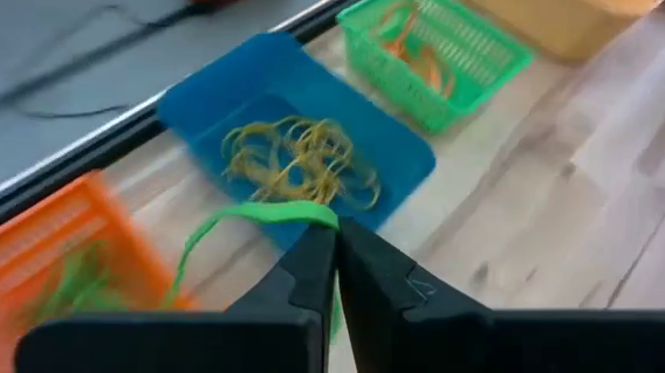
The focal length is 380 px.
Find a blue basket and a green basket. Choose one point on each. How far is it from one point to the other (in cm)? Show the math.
Blue basket: at (265, 84), depth ~ 36.5 cm
Green basket: at (482, 55), depth ~ 37.5 cm
Offset across the image ~ 21.8 cm
Depth offset = 37.5 - 36.5 = 1.0 cm
Total distance = sqrt(offset across the image**2 + depth offset**2) = sqrt(21.8**2 + 1.0**2) = 21.8 cm
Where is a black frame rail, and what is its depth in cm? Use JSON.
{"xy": [95, 151], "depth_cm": 31.5}
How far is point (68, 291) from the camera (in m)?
0.26
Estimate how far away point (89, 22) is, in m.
1.59
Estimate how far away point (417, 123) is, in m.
0.37
